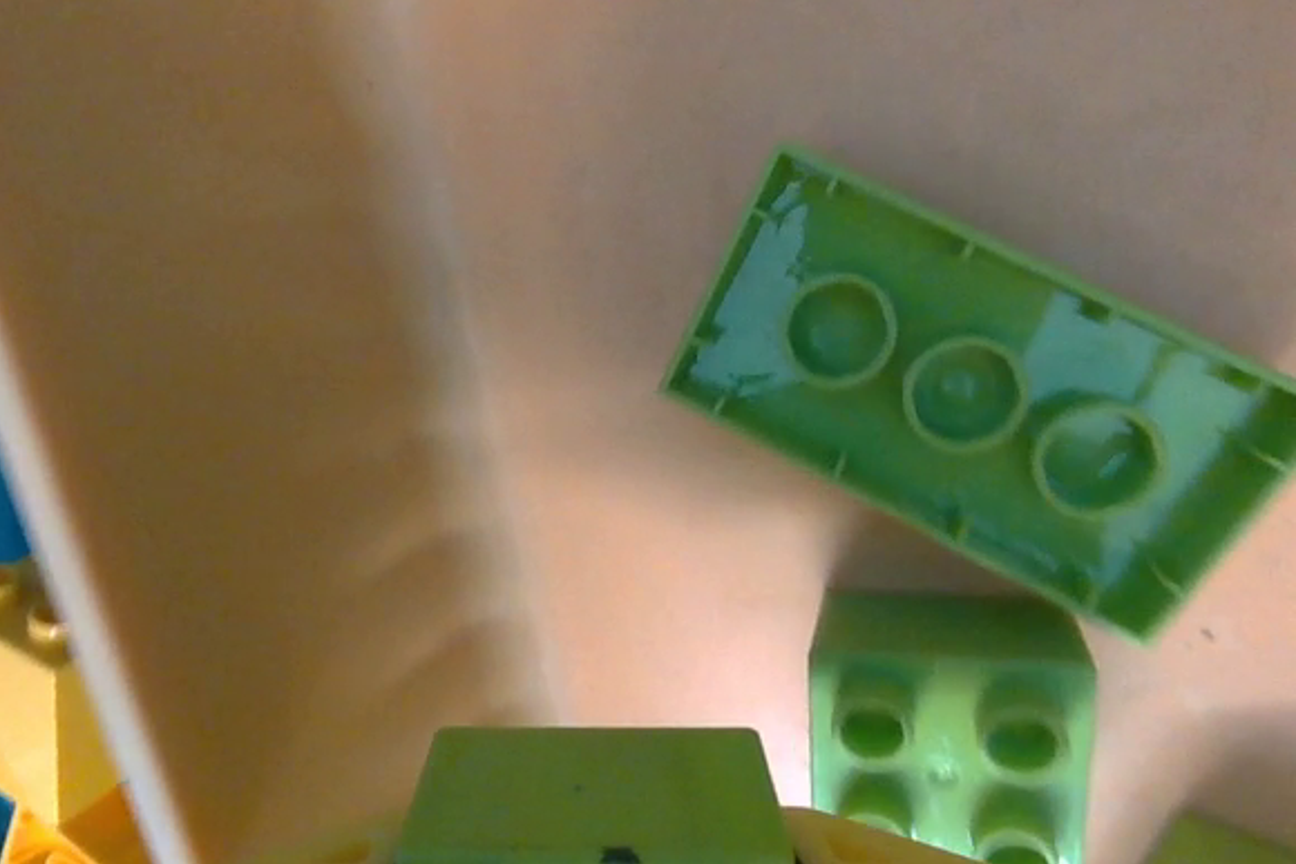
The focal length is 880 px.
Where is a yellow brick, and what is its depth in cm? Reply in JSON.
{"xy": [12, 675], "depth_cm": 15.3}
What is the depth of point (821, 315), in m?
0.104
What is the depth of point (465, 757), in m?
0.086
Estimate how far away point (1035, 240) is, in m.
0.102
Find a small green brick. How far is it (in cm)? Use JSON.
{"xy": [597, 838], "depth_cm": 7.6}
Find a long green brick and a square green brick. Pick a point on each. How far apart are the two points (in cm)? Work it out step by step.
Long green brick: at (984, 391), depth ~ 9.9 cm
Square green brick: at (950, 728), depth ~ 10.4 cm
Gap across the image ~ 4.0 cm
Depth gap = 10.4 - 9.9 = 0.5 cm
Straight-line distance = sqrt(gap across the image**2 + depth gap**2) = sqrt(4.0**2 + 0.5**2) = 4.0 cm
